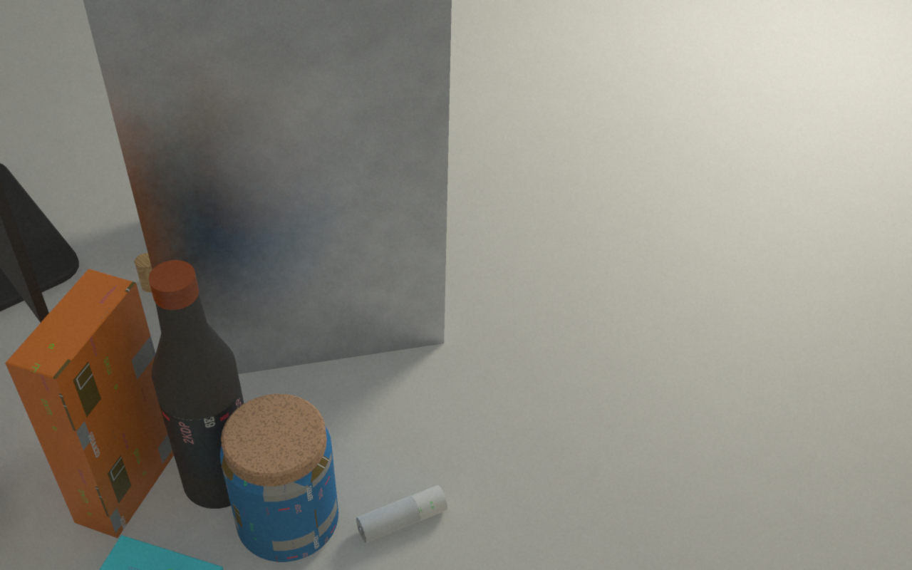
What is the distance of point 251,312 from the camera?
34.50 inches

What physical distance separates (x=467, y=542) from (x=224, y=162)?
0.345 m

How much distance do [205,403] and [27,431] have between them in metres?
0.234

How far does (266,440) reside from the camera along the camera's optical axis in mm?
735

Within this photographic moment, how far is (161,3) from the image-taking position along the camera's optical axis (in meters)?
0.666

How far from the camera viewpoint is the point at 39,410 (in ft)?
2.322

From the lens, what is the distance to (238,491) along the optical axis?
73.6 centimetres

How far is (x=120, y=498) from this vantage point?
0.793 metres

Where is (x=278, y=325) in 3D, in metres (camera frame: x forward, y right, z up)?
(0.894, -0.153, -0.035)

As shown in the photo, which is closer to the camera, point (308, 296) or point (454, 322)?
point (308, 296)

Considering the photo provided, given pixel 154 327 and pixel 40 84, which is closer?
pixel 154 327

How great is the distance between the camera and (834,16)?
4.549 feet

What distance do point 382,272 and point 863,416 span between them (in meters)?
0.439

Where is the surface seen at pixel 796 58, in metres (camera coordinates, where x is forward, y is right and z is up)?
(1.312, 0.430, 0.286)

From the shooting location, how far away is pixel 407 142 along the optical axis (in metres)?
0.786

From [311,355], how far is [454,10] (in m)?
0.630

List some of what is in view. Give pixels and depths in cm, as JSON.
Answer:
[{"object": "battery", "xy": [401, 514], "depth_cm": 80.6}, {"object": "bottle", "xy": [192, 382], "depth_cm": 72.5}]
